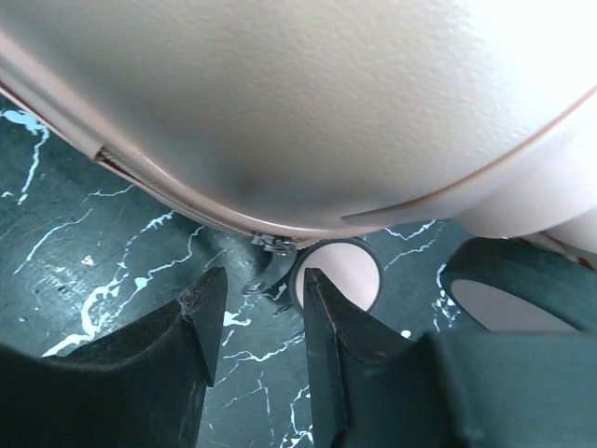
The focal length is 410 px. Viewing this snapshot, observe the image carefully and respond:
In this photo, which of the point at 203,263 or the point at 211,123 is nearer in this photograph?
the point at 211,123

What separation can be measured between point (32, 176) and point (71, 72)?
6.73 inches

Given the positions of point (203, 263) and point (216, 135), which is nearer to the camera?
point (216, 135)

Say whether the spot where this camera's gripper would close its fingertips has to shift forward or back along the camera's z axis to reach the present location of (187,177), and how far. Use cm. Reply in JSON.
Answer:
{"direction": "back", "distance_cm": 4.4}

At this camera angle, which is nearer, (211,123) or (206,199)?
(211,123)

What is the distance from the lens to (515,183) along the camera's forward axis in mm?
61

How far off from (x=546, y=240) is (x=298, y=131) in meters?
0.062

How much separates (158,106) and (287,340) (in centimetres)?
21.4

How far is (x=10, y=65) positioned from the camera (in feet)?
0.319

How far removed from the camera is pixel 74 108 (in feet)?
0.330

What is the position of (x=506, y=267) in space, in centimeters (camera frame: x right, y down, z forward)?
(4.6, 1.0, 9.1)

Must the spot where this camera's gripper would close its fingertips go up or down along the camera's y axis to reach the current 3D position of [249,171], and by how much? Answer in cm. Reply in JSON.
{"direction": "up", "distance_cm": 3.0}

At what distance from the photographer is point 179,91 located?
0.068 meters

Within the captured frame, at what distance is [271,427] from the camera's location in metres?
0.261

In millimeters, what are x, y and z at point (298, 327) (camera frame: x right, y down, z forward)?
(-1, 68, 267)

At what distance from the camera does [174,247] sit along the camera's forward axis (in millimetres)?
244

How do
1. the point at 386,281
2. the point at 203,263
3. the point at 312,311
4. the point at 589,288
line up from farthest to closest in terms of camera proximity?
the point at 386,281 → the point at 203,263 → the point at 312,311 → the point at 589,288

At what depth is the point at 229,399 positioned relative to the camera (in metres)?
0.253

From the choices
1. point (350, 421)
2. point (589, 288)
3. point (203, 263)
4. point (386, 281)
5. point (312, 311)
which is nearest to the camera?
point (350, 421)

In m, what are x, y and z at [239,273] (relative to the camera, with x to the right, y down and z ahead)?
(-0.038, 0.031, 0.256)

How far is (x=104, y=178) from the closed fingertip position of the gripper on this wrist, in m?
0.138

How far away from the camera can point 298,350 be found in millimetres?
267

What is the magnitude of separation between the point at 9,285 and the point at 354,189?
22.8 cm

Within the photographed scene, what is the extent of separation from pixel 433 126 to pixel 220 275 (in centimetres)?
10.2

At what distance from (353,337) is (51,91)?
0.093m

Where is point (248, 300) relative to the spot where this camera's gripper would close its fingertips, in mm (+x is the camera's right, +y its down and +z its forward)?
(-19, 29, 109)

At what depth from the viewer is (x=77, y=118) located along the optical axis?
10.4 cm
